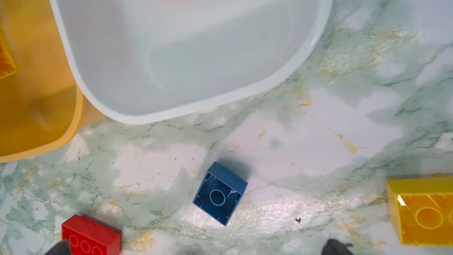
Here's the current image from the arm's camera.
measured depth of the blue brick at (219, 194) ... 206 millimeters
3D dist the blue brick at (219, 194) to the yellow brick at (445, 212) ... 137 millimeters
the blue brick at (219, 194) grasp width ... 31 millimeters
